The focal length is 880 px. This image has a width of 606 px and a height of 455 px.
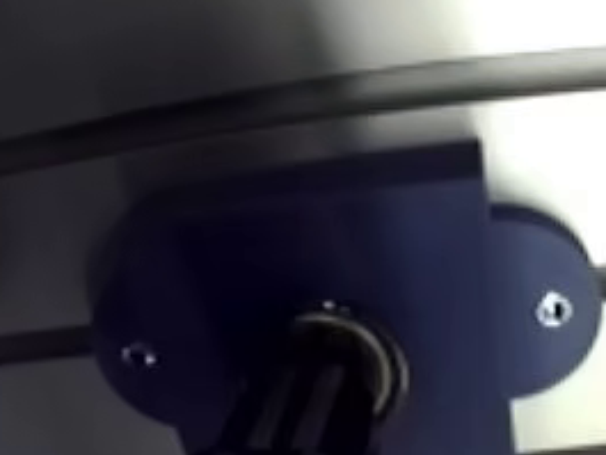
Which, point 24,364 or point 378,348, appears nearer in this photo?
point 378,348

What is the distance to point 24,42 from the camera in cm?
19.0

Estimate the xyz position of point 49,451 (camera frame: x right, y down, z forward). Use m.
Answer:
(-0.073, 0.061, 0.234)

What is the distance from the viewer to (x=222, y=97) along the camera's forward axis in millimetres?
193

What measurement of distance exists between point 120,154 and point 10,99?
30 millimetres

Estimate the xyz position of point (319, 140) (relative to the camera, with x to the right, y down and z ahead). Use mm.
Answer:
(3, -19, 188)

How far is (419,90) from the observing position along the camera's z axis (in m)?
0.185

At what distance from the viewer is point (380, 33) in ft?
0.579

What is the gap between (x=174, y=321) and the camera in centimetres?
18.4

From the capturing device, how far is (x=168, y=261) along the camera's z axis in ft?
0.586

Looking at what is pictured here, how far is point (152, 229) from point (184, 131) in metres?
0.030

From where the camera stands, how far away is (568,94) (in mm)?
175

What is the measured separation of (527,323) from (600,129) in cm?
4.5

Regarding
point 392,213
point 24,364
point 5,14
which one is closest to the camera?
point 392,213

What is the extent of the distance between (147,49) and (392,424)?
0.317 feet

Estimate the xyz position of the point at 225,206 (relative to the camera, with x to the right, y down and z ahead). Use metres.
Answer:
(-0.015, -0.004, 0.175)

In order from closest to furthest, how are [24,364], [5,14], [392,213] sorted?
[392,213] → [5,14] → [24,364]

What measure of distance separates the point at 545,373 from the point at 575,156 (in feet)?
0.160

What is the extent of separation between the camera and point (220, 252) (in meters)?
0.176

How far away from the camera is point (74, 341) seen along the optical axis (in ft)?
0.734

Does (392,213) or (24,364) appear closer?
(392,213)

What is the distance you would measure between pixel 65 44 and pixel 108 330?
0.219 feet

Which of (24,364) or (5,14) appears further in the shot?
(24,364)
